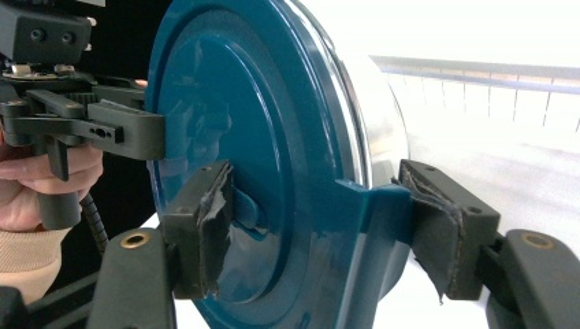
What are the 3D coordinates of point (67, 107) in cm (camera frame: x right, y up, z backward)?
(-10.7, 2.7, -14.2)

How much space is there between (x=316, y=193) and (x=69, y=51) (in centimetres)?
23.0

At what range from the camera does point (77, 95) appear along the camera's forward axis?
188 mm

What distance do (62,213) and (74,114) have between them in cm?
11.2

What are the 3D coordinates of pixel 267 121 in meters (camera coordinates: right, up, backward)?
(-0.006, 0.012, -0.087)

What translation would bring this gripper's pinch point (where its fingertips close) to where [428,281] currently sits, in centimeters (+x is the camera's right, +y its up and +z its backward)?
(11.9, -10.1, -15.9)

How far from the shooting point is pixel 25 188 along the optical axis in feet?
0.736

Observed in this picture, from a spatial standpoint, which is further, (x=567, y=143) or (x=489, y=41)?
(x=489, y=41)

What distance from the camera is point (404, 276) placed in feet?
0.934

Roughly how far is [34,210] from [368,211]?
0.273 metres

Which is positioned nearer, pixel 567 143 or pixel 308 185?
pixel 308 185

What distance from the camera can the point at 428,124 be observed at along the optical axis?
0.372m

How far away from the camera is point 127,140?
145 mm

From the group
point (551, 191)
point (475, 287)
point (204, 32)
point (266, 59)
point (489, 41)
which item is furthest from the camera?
point (489, 41)

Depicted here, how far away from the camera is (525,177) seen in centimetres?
27.9

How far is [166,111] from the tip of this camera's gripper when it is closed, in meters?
0.092

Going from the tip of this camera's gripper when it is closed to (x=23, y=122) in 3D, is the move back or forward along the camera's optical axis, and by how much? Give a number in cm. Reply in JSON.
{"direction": "forward", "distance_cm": 2.8}

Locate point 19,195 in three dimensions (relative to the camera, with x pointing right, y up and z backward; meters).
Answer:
(-0.208, -0.024, -0.228)

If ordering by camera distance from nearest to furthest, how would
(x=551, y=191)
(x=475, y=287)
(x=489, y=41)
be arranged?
1. (x=475, y=287)
2. (x=551, y=191)
3. (x=489, y=41)

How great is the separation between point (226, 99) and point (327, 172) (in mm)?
49

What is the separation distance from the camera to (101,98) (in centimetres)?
20.3

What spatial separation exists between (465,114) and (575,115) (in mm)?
96

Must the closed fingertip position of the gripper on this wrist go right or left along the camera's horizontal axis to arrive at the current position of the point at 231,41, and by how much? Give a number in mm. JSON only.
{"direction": "left", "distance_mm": 28}

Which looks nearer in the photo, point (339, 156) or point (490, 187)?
point (339, 156)

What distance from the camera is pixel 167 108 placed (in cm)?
15.4

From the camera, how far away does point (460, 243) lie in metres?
0.064

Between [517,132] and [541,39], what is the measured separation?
17.8 cm
